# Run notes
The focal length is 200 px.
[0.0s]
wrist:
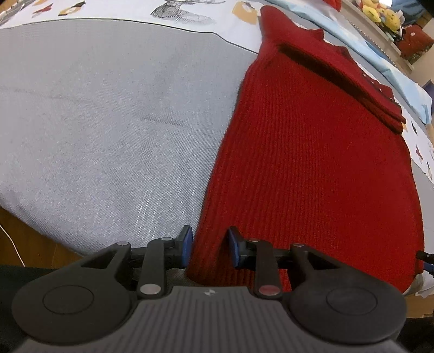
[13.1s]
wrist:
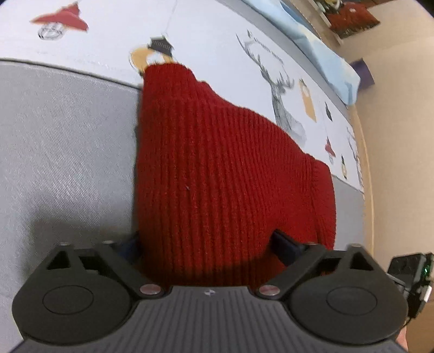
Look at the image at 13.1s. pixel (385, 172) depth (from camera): 875mm
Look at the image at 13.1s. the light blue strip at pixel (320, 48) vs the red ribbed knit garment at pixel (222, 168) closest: the red ribbed knit garment
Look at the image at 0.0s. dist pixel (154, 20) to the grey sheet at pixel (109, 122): 230mm
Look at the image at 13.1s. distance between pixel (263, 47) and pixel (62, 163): 413mm
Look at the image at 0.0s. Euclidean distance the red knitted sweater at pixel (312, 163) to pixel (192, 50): 214mm
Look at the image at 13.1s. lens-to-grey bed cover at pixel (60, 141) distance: 118mm
